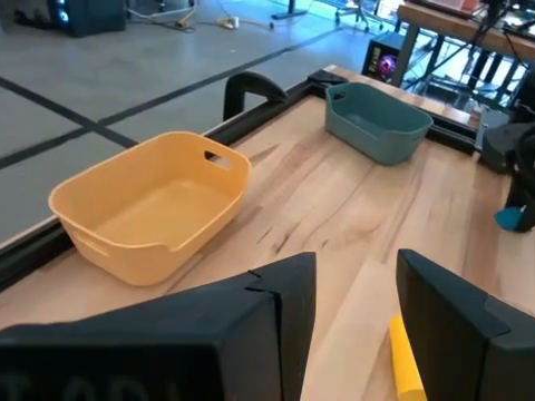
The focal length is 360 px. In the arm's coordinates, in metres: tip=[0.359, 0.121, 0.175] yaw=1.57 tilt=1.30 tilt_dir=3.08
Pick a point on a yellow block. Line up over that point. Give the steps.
Yellow block: at (409, 384)
Spot straight below the gripper: below the picture
Error right in the picture: about 0.083 m
Error up in the picture: about 0.052 m
Picture right, in the arm's axes = (cos(yaw), sin(yaw)) = (cos(1.57), sin(1.57)) = (0.001, 1.000)
Picture up, in the arm's axes = (-sin(yaw), cos(yaw)) = (-1.000, 0.001)
Move = error right * picture right + error up * picture up = 0.083 * (0.001, 1.000) + 0.052 * (-1.000, 0.001) = (-0.052, 0.083) m
Goal = tip + move = (0.359, 0.121) + (-0.052, 0.083) = (0.307, 0.204) m
Length of the move = sqrt((-0.052)^2 + 0.083^2) = 0.098 m
Lined up before the move (within 0.02 m)? 0.098 >= 0.02, so no
